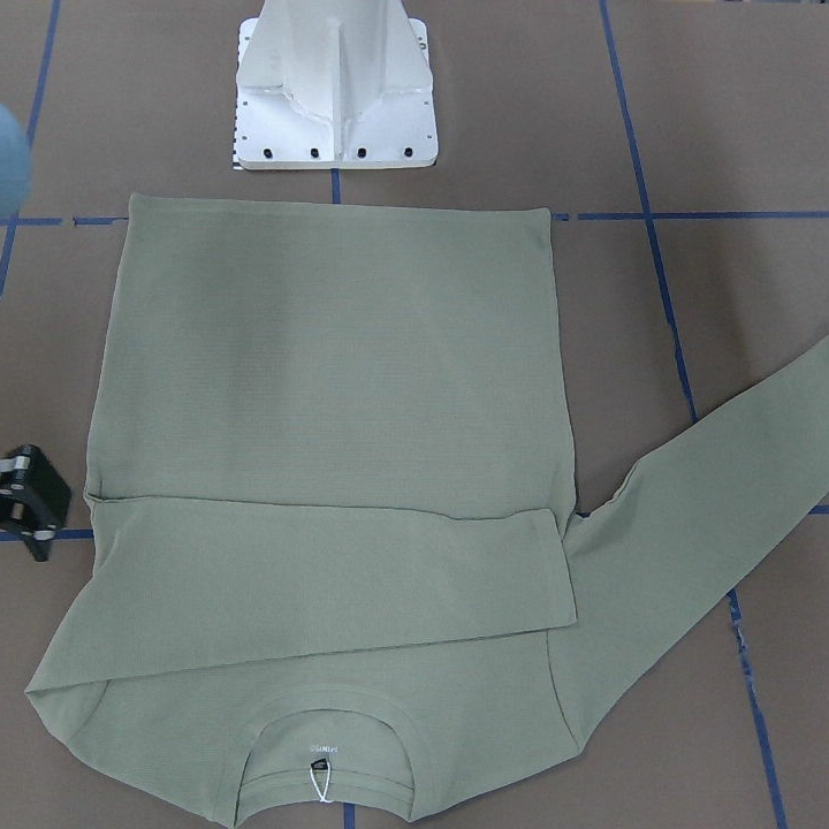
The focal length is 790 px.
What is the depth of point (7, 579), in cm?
79.4
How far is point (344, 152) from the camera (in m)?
1.016
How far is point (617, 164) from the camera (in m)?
1.060
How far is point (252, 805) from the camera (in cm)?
71.8
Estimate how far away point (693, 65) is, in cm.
113.9
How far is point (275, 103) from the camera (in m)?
1.058
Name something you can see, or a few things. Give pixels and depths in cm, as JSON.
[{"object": "green long-sleeve shirt", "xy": [347, 571], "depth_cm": 80.8}]
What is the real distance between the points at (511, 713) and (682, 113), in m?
0.838
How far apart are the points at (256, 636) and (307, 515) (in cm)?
13.1
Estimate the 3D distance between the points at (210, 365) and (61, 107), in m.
0.450
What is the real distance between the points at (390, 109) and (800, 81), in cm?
59.2
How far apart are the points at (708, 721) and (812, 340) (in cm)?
47.7
